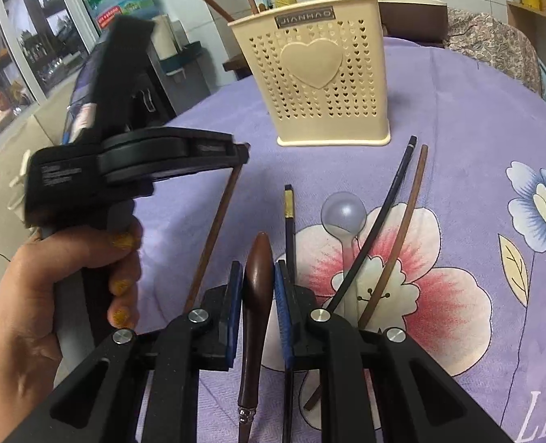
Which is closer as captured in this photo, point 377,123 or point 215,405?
point 215,405

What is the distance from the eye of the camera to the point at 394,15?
1.493ft

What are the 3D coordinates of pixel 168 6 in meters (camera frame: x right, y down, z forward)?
(-0.421, -0.888, 0.671)

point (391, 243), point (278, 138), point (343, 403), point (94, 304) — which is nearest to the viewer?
point (343, 403)

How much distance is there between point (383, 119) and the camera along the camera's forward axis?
221mm

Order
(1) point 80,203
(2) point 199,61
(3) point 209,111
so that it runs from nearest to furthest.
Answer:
1. (1) point 80,203
2. (3) point 209,111
3. (2) point 199,61

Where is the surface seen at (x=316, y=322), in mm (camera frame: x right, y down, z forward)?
(15, 33, 77)

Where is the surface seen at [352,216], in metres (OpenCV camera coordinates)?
(0.061, -0.003, 0.185)

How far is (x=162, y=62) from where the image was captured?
0.70 metres

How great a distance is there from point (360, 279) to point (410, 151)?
0.472ft

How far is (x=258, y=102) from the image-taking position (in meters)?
0.39

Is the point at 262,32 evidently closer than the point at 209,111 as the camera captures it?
Yes

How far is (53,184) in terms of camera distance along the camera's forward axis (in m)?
0.06

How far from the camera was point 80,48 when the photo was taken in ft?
2.23

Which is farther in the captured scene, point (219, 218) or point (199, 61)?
point (199, 61)

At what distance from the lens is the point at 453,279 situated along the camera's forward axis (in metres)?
0.14

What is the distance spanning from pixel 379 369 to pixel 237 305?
0.06 metres

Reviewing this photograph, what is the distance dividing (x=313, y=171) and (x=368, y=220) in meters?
0.08

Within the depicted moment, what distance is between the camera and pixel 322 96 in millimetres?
219

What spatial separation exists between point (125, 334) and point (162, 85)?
95.5 cm

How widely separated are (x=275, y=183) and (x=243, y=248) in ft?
0.26

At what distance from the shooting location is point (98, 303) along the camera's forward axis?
99 millimetres
